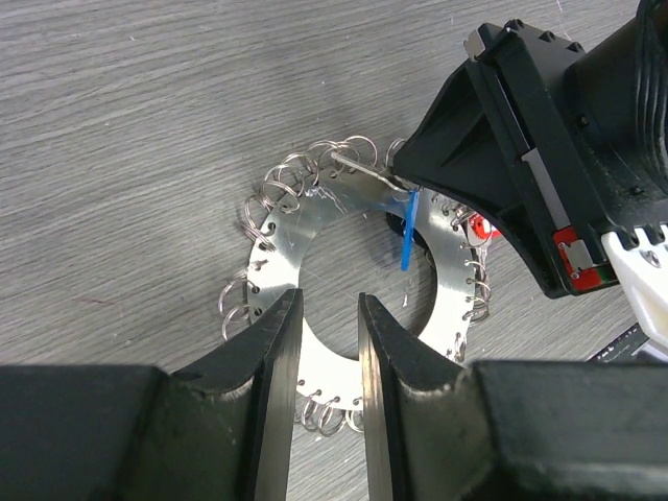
Advance the TCP 0.2 meters along its approach direction: would it remain short of the blue tag near (x=411, y=213)? (Y/N)
N
how much do we shift the wrist sideways to center the fingers on the blue tag near (x=411, y=213)
right 0.047 meters
